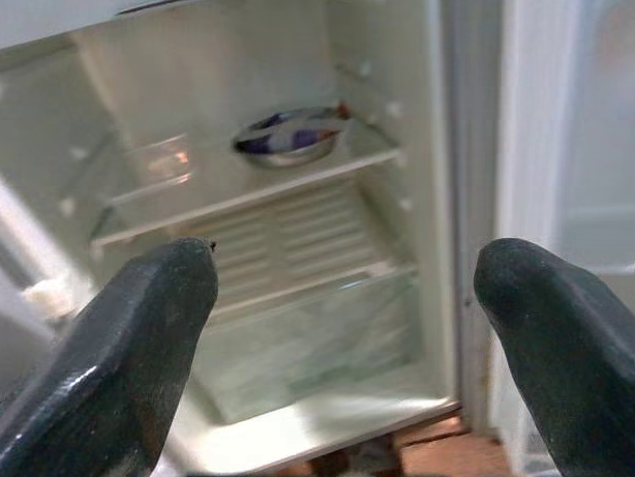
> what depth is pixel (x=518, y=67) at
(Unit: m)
Roughly 0.282 m from the viewpoint.
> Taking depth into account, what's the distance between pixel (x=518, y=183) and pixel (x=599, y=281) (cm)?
They're about 28.4 cm apart.
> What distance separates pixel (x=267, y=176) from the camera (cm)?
Roughly 52.4 cm.
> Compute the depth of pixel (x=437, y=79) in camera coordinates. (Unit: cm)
38.2 cm from the camera.
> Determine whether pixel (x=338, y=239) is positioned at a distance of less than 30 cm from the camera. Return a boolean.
false
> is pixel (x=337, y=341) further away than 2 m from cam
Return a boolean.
false
